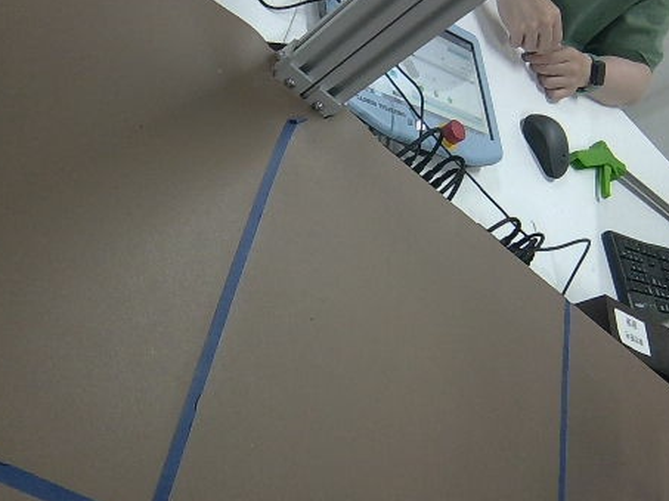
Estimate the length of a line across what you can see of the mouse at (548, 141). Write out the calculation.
Real size ≈ 10.2 cm
Edges: (533, 114), (565, 171)
Size in pixels = √((565 - 533)² + (171 - 114)²) = 65 px
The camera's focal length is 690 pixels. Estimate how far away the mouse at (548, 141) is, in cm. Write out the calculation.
Depth = focal length × real size / size in pixels = 690 × 10.2 / 65 = 108.3 cm
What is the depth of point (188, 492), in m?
0.41
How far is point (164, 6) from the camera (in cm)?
53.7
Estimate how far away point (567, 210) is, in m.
1.07
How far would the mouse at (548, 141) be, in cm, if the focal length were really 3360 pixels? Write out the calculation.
Depth = focal length × real size / size in pixels = 3360 × 10.2 / 65 = 527.3 cm
